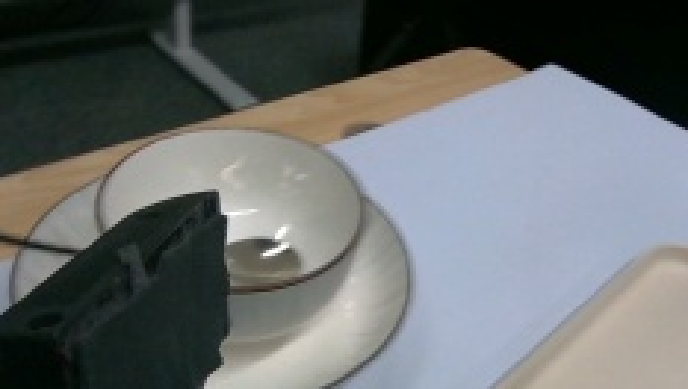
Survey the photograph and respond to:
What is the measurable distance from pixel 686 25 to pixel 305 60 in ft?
4.04

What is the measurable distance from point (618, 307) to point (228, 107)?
148.2 centimetres

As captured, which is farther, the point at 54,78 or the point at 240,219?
the point at 54,78

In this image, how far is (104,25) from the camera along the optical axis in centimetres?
206.2

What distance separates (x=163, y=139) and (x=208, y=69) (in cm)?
160.4

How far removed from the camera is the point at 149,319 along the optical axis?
7.7 cm

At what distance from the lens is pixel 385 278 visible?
0.33 m

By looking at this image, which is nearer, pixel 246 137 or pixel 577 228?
pixel 246 137

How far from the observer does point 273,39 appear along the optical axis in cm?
215.2

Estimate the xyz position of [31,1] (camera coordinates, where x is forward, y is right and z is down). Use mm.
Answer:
(2126, -947, -594)

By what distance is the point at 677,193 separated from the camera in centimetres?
48.0

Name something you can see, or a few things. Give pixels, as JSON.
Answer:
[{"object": "cup", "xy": [231, 216]}]

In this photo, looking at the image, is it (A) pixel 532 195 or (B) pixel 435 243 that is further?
(A) pixel 532 195

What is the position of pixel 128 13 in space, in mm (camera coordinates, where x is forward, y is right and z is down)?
(2148, -669, -574)

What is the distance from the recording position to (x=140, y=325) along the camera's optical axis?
0.07 m

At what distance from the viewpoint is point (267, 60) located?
202.8 cm

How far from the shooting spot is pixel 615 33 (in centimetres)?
120.4

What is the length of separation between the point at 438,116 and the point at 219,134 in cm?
24.7
